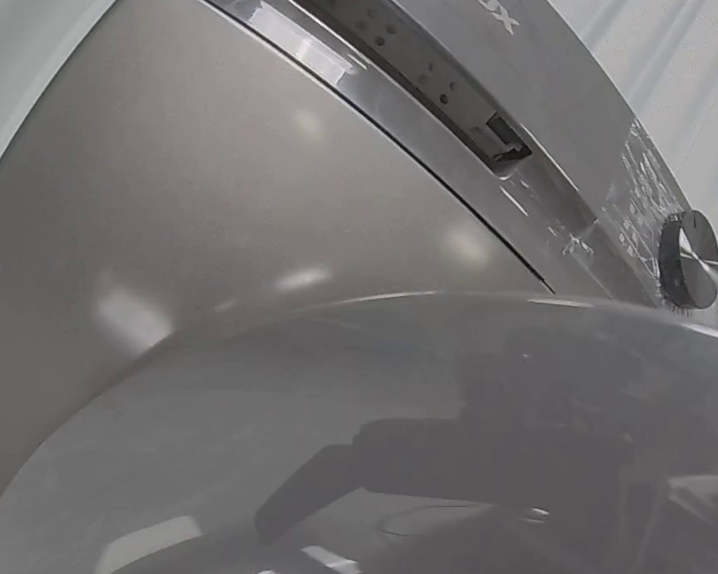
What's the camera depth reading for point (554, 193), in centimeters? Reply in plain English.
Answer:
Somewhere near 20.3 centimeters.
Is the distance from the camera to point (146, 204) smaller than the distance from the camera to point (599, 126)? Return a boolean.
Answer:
True
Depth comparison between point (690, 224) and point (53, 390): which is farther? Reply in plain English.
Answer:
point (690, 224)
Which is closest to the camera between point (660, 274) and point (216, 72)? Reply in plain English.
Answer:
Point (216, 72), I think.
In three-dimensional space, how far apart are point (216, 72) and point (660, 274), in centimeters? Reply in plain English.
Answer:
About 24.6 centimeters, straight-line.
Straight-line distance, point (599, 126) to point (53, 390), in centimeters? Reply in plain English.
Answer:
Roughly 28.1 centimeters.
